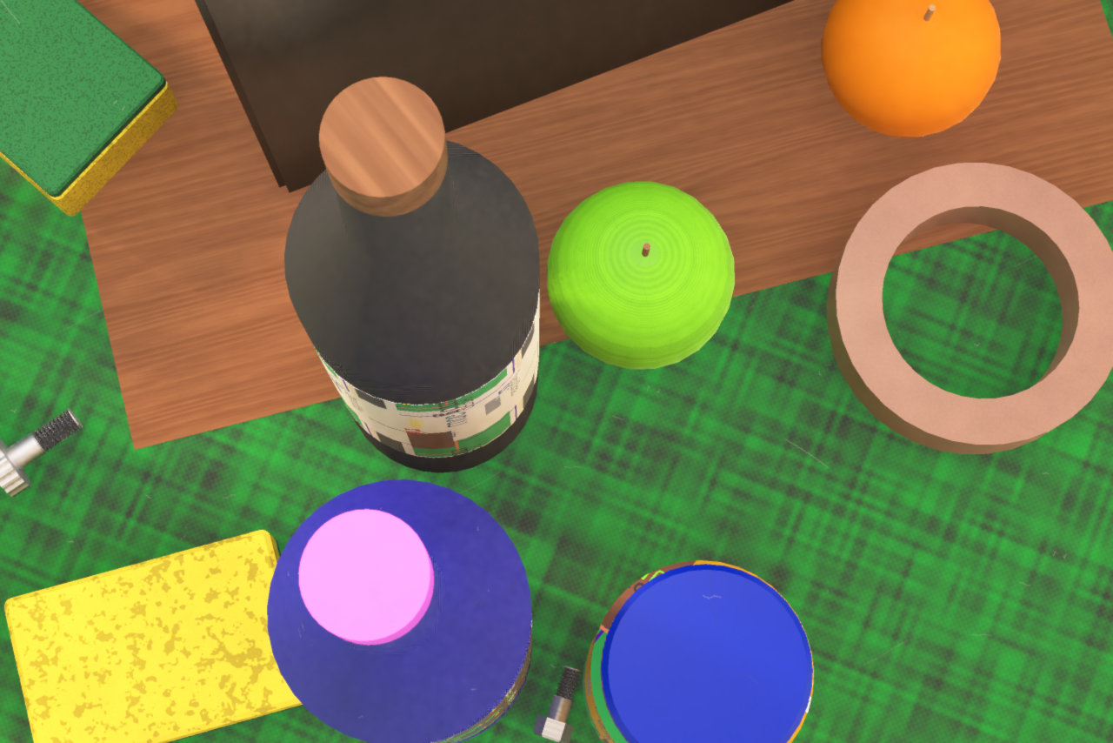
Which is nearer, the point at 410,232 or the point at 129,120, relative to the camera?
the point at 410,232

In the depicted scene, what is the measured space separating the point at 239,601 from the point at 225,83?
21.2 centimetres

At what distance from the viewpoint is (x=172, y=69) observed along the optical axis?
777 millimetres

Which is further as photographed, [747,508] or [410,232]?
[747,508]

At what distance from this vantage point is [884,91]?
725 millimetres

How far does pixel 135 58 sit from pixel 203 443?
151mm

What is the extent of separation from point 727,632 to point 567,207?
0.742 ft

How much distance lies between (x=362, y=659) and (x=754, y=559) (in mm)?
272

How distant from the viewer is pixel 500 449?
741 mm

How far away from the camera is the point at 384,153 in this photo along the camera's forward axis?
45.8 centimetres

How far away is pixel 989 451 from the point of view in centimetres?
74.3

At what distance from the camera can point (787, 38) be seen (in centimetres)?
78.3

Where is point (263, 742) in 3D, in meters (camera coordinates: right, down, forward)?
(-0.111, 0.140, 0.726)

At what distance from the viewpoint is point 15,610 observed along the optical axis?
71.0 cm

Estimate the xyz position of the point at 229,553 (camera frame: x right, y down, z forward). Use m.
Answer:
(-0.122, 0.068, 0.715)

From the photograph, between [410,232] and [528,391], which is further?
[528,391]

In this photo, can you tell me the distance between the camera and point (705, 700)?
0.600 m
